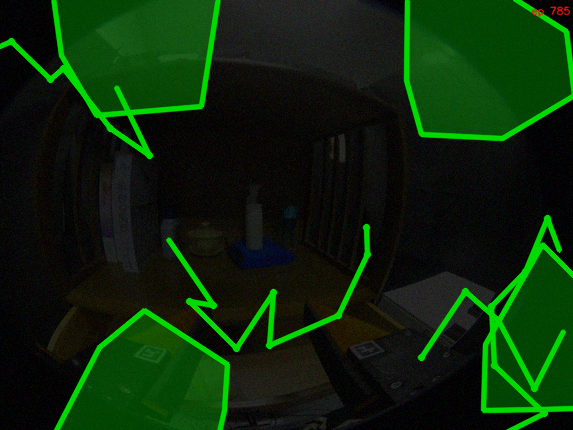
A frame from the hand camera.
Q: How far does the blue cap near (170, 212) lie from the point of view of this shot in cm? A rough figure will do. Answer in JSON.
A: {"result_cm": 36}
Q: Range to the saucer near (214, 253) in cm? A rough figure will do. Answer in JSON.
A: {"result_cm": 42}
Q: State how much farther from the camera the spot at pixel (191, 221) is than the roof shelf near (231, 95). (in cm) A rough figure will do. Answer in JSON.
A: {"result_cm": 22}
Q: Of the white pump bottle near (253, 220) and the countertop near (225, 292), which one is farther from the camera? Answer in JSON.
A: {"result": "white pump bottle"}
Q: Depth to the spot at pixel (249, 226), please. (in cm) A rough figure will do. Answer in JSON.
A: {"result_cm": 48}
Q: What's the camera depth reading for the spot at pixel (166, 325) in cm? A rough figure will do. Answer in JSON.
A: {"result_cm": 9}
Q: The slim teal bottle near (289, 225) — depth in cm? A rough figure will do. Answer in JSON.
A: {"result_cm": 50}
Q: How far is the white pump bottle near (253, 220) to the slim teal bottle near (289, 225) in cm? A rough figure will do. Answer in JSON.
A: {"result_cm": 9}
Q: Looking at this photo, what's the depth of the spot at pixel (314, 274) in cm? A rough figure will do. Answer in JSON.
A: {"result_cm": 39}
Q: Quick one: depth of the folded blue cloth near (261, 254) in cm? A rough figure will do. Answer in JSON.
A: {"result_cm": 43}
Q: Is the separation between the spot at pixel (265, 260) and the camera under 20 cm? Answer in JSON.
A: {"result": false}
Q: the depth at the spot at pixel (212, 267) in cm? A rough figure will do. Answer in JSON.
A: {"result_cm": 37}
